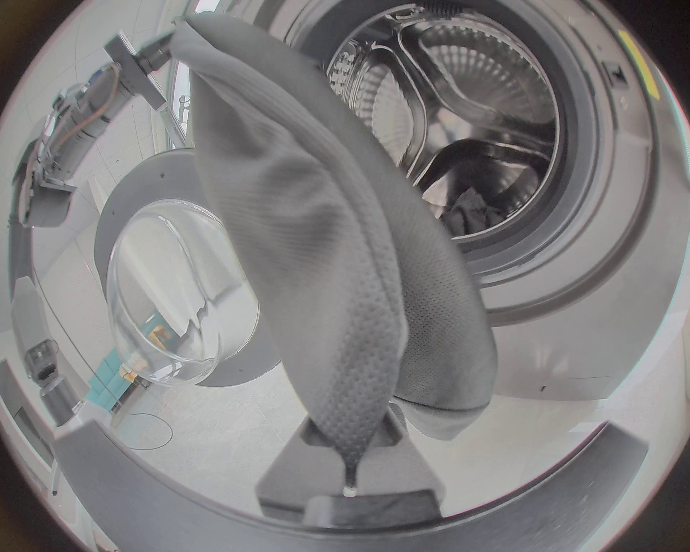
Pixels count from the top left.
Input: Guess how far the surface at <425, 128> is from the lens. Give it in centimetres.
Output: 30.1
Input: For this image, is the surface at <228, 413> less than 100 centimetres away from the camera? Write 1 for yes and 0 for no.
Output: 1
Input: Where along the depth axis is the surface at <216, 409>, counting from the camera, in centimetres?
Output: 60.7
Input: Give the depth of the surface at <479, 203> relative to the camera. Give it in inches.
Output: 8.9
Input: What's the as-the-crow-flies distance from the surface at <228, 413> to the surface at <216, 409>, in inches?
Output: 4.3
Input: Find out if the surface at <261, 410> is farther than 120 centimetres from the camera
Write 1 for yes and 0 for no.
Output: 0
